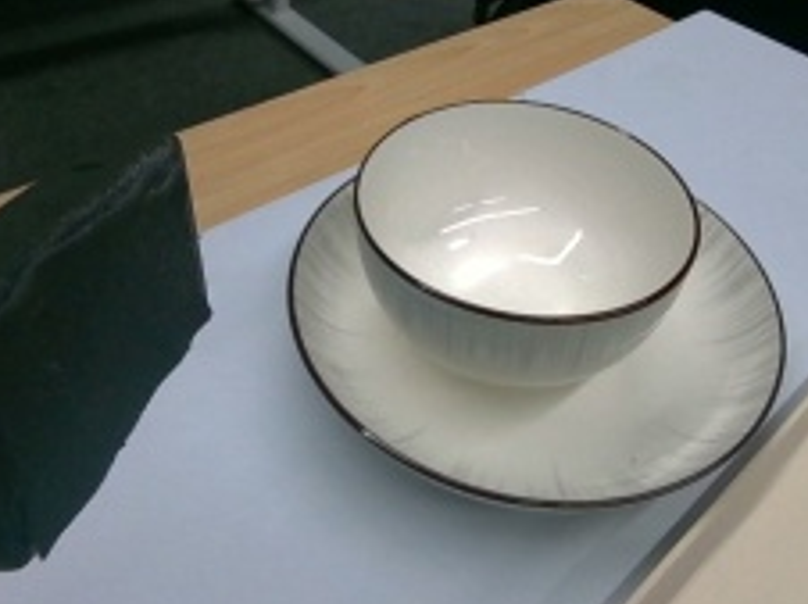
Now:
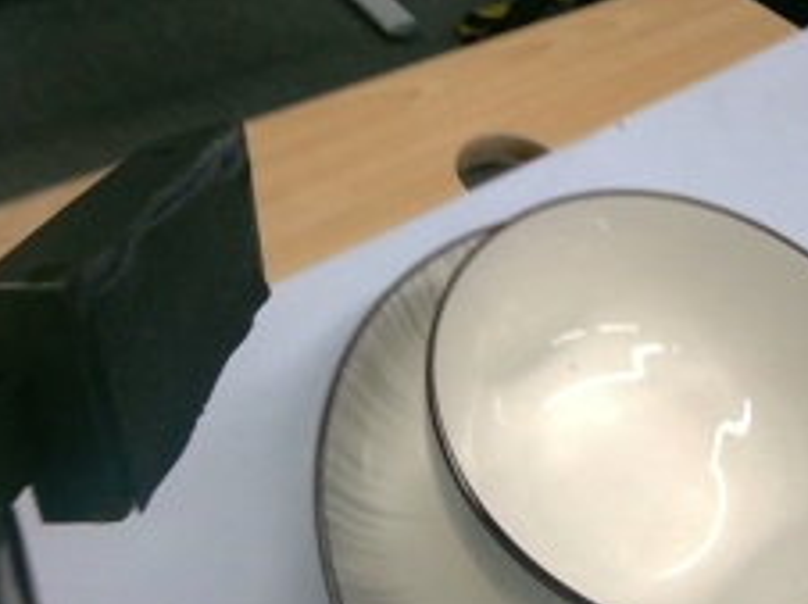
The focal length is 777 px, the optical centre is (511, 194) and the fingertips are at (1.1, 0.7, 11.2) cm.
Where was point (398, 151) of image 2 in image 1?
[348, 128]
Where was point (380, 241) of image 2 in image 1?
[331, 178]
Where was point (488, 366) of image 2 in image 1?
[402, 231]
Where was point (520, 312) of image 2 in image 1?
[420, 187]
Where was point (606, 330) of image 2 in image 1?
[484, 203]
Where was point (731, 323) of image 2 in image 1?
[569, 183]
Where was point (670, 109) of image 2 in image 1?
[563, 81]
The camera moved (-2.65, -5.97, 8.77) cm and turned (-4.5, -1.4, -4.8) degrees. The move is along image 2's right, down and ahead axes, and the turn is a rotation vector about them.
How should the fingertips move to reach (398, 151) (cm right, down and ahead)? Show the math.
Match in image 1: (348, 128)
Lens distortion: small
Without the rotation = (348, 128) rotated by (4.5, 1.4, 4.8) degrees = (375, 54)
Parallax in y = 54 - 151 = -97 px
Pixels from centre = 54 - 194 = -140 px
Depth = (focal length · move down - pixels from centre · move ahead) / parallax = (777 · (-5.97) - (-140) · 8.77) / (-97) = (-4638.69 - (-1227.8)) / (-97) = -3410.89 / (-97) = 35.2 cm
Right of the camera = (x - centre x) · depth / focal length = (398 - 511) · 35.2 / 777 = -5.1 cm
Down from the camera = (y - centre y) · depth / focal length = (151 - 194) · 35.2 / 777 = -1.9 cm
Offset = (right, down, depth) - fingertips = (-5.1, -1.9, 35.2) - (1.1, 0.7, 11.2) = (-6.2, -2.6, 24.0) cm
Between the fingers? no
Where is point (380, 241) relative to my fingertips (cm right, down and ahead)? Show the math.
Match in image 1: (331, 178)
Lens distortion: small
Without the rotation = (331, 178) rotated by (4.5, 1.4, 4.8) degrees = (354, 103)
Parallax in y = 103 - 241 = -138 px
Pixels from centre = 103 - 194 = -91 px
Depth = (focal length · move down - pixels from centre · move ahead) / parallax = (777 · (-5.97) - (-91) · 8.77) / (-138) = (-4638.69 - (-798.07)) / (-138) = -3840.62 / (-138) = 27.8 cm
Right of the camera = (x - centre x) · depth / focal length = (380 - 511) · 27.8 / 777 = -4.7 cm
Down from the camera = (y - centre y) · depth / focal length = (241 - 194) · 27.8 / 777 = 1.7 cm
Offset = (right, down, depth) - fingertips = (-4.7, 1.7, 27.8) - (1.1, 0.7, 11.2) = (-5.8, 1.0, 16.6) cm
Between the fingers? no
